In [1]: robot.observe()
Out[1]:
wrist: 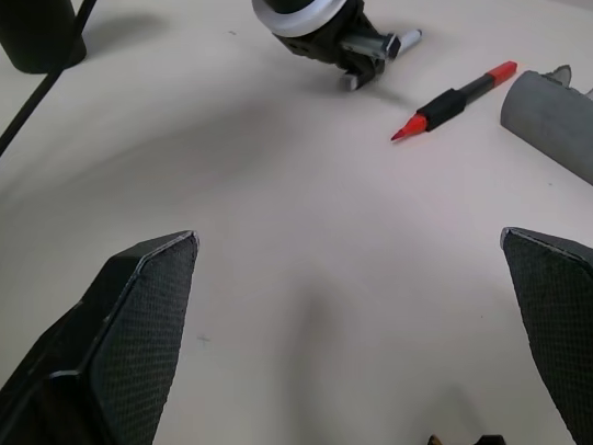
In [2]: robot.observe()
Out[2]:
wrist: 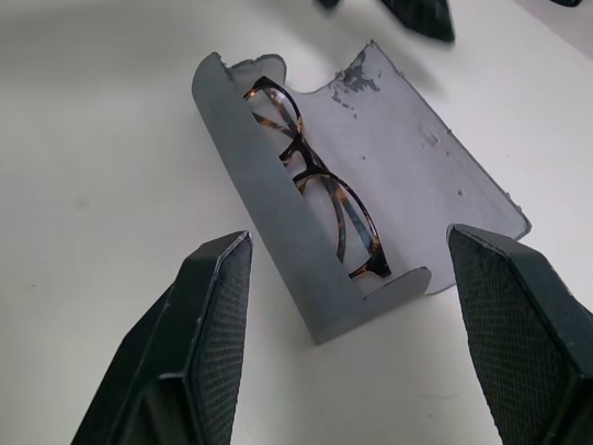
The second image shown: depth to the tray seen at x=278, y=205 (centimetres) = 18.6
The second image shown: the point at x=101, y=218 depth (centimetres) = 18.9
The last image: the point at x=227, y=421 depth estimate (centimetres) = 7.6
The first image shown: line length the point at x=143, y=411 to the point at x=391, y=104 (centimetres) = 26.3
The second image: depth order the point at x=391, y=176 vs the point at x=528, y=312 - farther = point at x=391, y=176
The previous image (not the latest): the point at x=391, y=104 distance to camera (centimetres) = 29.2
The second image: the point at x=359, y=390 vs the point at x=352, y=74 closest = point at x=359, y=390
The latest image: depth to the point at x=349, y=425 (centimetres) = 15.5
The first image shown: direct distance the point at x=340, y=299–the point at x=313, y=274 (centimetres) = 1.8
